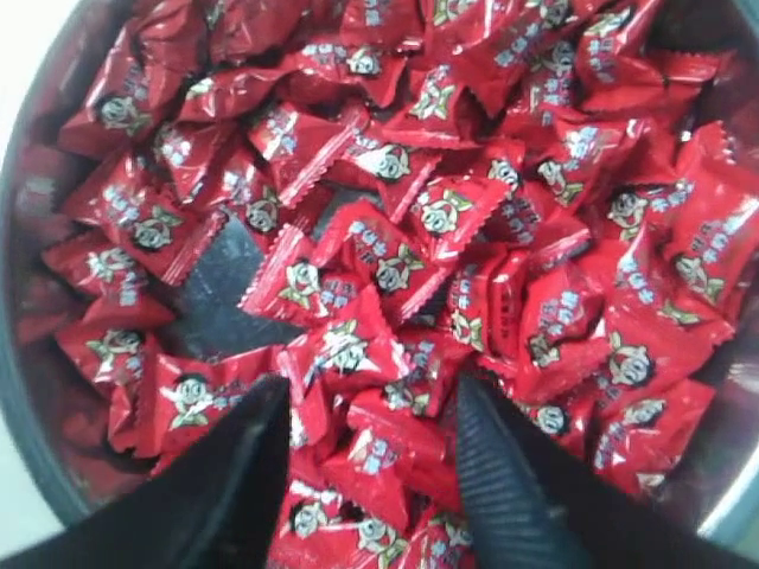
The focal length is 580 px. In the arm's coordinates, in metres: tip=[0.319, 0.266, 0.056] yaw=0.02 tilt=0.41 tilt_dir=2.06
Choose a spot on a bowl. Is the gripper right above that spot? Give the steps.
Bowl: pixel (53, 411)
Where the gripper would land: (402, 376)
Error right in the picture ~ -0.102 m
Error up in the picture ~ -0.014 m
Picture right, in the arm's axes = (cos(yaw), sin(yaw)) = (cos(0.02), sin(0.02)) = (1.000, 0.020)
Picture up, in the arm's axes = (-sin(yaw), cos(yaw)) = (-0.020, 1.000)
Move = error right * picture right + error up * picture up = -0.102 * (1.000, 0.020) + (-0.014) * (-0.020, 1.000) = (-0.102, -0.016) m
New position = tip + move = (0.319, 0.266) + (-0.102, -0.016) = (0.217, 0.250) m
Length of the move = sqrt((-0.102)**2 + (-0.016)**2) = 0.103 m
Lined up (within 0.02 m)? 0.103 >= 0.02, so no
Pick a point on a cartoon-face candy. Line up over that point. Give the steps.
Cartoon-face candy: pixel (631, 364)
Where the gripper would land: (402, 376)
Error right in the picture ~ 0.062 m
Error up in the picture ~ 0.005 m
Picture right, in the arm's axes = (cos(yaw), sin(yaw)) = (cos(0.02), sin(0.02)) = (1.000, 0.020)
Picture up, in the arm's axes = (-sin(yaw), cos(yaw)) = (-0.020, 1.000)
Move = error right * picture right + error up * picture up = 0.062 * (1.000, 0.020) + 0.005 * (-0.020, 1.000) = (0.062, 0.006) m
New position = tip + move = (0.319, 0.266) + (0.062, 0.006) = (0.381, 0.272) m
Length of the move = sqrt(0.062**2 + 0.006**2) = 0.062 m
Lined up before the move (within 0.02 m)? 0.062 >= 0.02, so no
